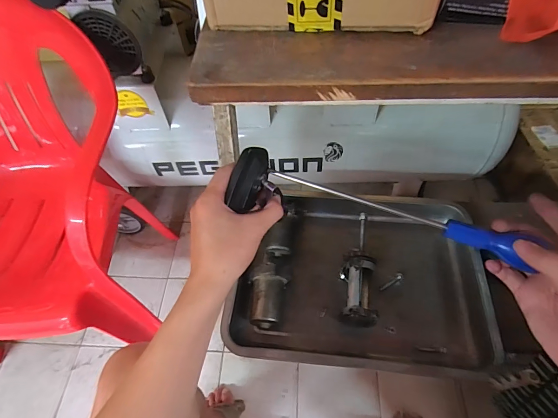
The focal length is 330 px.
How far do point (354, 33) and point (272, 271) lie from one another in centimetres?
34.1

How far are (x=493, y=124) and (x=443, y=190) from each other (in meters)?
0.432

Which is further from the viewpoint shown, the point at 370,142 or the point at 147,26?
the point at 370,142

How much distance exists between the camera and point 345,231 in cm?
63.2

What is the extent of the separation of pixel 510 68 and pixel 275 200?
9.25 inches

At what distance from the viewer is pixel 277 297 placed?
0.516m

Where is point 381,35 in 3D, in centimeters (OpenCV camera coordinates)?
(8.9, -15.2, 29.3)

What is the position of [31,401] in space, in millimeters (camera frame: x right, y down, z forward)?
(-620, 482, 839)

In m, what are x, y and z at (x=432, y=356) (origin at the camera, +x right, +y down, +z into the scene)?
(0.224, 0.216, 0.490)

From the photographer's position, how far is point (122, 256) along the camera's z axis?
1009 mm

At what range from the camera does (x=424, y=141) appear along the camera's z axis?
0.755m

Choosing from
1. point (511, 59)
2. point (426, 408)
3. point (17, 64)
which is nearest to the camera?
point (511, 59)

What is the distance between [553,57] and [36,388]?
3.838 feet

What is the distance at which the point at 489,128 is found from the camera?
2.406ft

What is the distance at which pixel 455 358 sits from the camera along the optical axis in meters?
0.483

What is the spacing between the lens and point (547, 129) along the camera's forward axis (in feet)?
3.300

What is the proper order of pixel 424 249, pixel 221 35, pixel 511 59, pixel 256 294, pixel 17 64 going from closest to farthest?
pixel 511 59
pixel 221 35
pixel 256 294
pixel 424 249
pixel 17 64

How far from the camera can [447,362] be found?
0.484 m

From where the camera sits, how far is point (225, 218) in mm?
331

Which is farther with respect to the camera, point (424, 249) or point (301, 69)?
point (424, 249)

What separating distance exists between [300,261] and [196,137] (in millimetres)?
422

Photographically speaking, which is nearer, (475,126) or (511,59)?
(511,59)

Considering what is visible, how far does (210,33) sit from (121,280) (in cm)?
83.4
